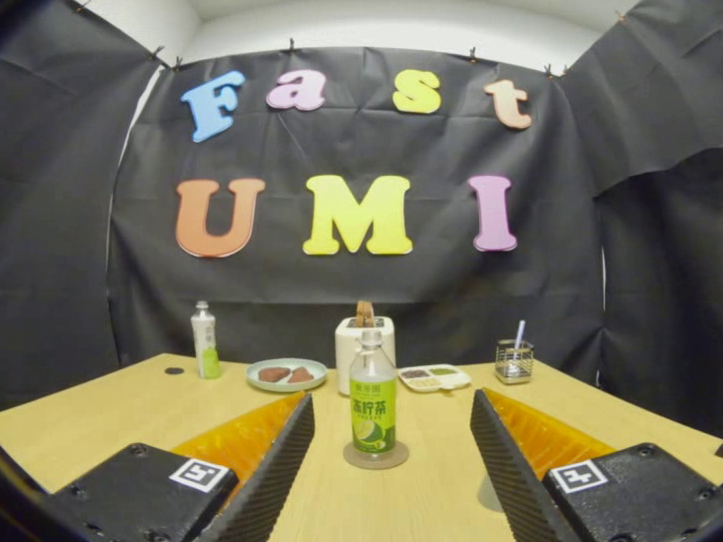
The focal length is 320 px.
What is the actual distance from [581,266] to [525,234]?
10.14 inches

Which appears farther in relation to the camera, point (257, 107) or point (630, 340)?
point (257, 107)

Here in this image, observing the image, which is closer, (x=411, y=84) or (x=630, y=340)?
(x=630, y=340)

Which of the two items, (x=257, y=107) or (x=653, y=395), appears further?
(x=257, y=107)

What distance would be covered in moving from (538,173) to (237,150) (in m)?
1.091

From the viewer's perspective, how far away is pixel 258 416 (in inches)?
4.64

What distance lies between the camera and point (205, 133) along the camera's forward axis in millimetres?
966

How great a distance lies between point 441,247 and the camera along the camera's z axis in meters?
0.994

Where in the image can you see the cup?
(361, 352)

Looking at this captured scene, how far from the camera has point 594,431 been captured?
322 mm

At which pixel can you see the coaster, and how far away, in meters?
(375, 460), 0.356 meters

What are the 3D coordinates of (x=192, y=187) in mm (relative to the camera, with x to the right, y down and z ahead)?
(-584, -320, 949)

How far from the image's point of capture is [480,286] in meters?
0.991

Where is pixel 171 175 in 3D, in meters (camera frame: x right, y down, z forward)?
(-0.677, -0.375, 0.932)

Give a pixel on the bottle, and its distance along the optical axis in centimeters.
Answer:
(372, 393), 37.9 centimeters

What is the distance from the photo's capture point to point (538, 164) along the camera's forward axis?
3.290 feet

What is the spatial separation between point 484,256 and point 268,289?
699mm

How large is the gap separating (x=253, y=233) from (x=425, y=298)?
590 millimetres

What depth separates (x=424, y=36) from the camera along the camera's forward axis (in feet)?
3.377

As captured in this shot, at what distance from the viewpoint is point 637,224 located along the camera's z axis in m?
0.734
